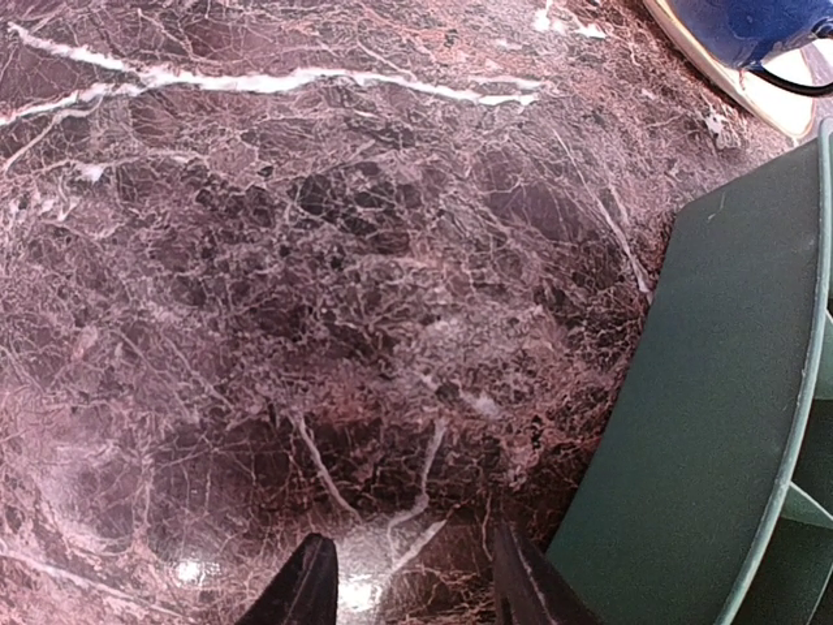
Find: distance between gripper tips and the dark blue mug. about 0.273 meters
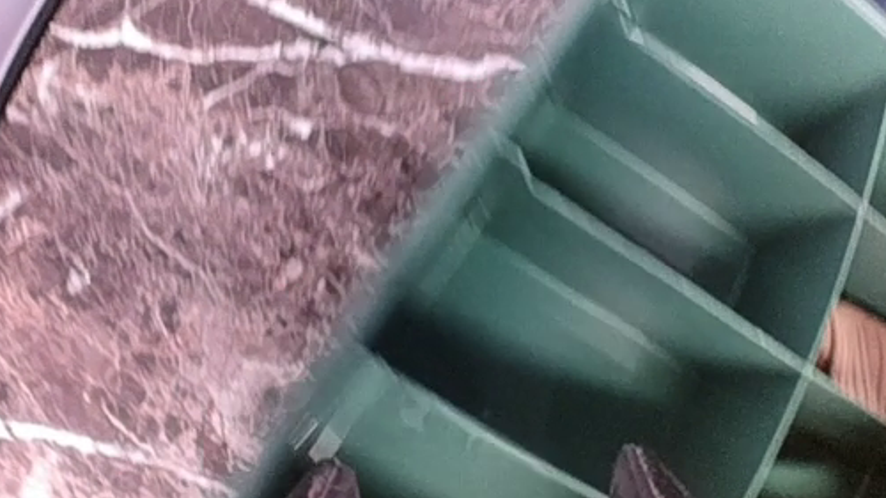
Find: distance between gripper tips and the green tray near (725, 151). about 0.145 meters
